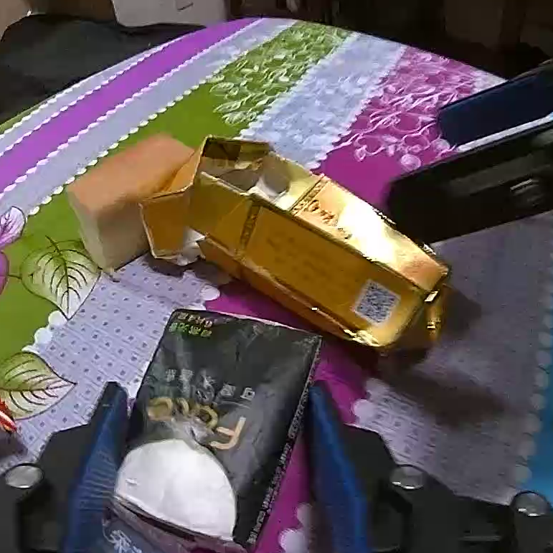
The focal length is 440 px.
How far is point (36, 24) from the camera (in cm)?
109.5
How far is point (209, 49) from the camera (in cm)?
34.2
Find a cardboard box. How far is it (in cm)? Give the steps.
Pixel: (282, 228)
Edges: (276, 300), (329, 179)
Size in the image = √((329 - 276)² + (300 - 179)²) = 132 px
Physical size ≈ 4.5 cm
Distance = focal length × physical size / size in the image = 440 × 4.5 / 132 = 15.0 cm
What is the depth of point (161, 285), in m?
0.17
